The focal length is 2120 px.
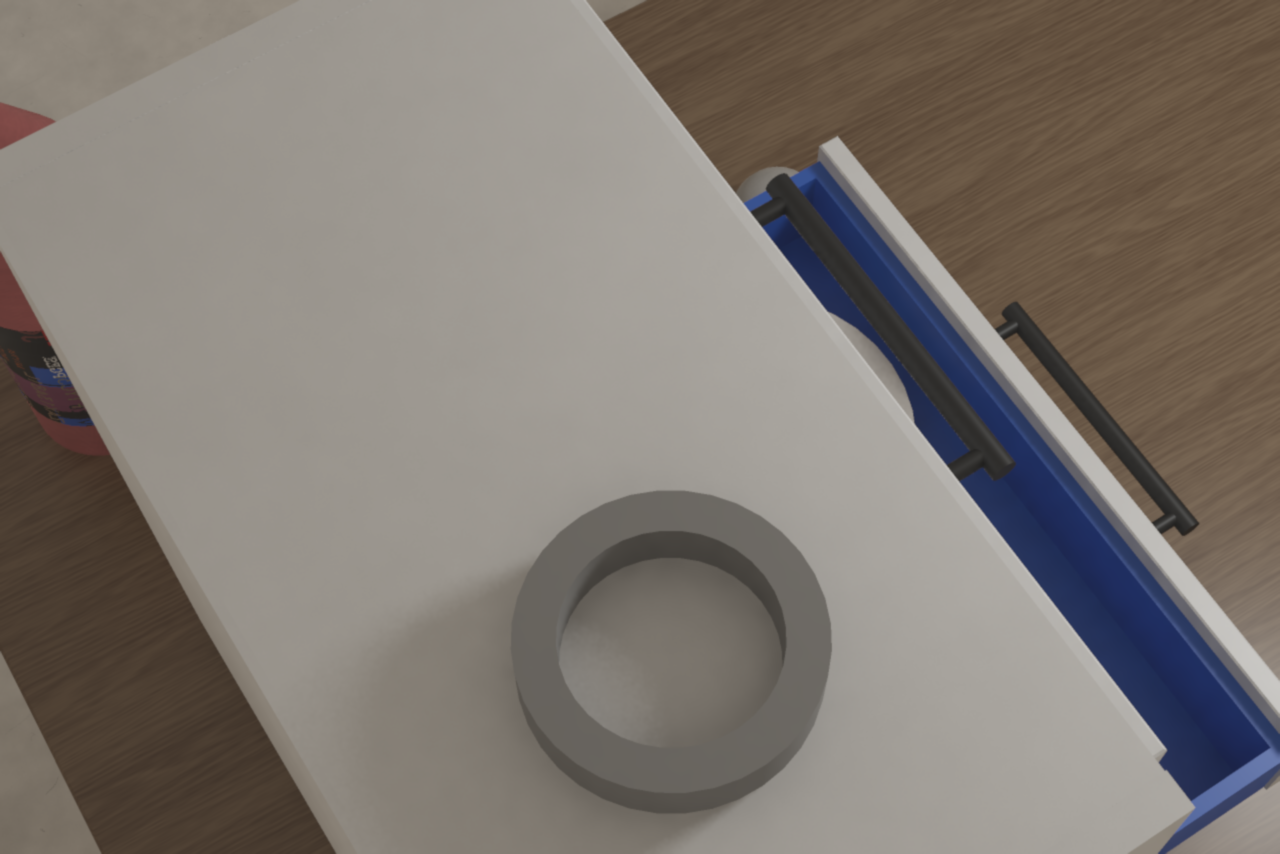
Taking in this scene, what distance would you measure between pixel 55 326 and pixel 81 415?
453 millimetres

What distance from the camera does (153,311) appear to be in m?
0.780

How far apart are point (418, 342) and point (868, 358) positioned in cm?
42.8

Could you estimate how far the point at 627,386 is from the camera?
2.511ft

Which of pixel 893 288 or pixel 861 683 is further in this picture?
pixel 893 288

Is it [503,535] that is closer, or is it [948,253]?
[503,535]

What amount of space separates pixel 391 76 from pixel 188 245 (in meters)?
0.105

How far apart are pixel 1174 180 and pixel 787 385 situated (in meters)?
0.663

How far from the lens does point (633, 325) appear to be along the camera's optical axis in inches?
30.57

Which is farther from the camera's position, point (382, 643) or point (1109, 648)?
point (1109, 648)

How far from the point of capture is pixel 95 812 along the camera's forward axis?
117.0cm

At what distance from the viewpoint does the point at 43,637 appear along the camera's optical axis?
1.216m

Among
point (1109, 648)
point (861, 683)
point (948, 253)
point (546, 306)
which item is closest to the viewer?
point (861, 683)

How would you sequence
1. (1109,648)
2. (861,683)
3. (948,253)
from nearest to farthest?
(861,683) < (1109,648) < (948,253)

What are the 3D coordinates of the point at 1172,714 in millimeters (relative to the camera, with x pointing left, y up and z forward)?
(-271, -146, 1079)

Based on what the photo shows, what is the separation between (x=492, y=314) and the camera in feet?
2.555

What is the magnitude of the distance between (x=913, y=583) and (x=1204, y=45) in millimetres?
778

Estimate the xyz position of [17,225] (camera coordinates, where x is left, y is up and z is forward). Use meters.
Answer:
(0.234, 0.076, 0.797)

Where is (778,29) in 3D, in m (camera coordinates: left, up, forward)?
(-0.091, 0.262, 1.399)

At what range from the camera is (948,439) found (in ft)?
3.766

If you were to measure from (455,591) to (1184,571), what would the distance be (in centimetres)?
45.2

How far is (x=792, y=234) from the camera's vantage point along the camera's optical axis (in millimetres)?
1196

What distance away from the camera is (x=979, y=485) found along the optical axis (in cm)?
113.6
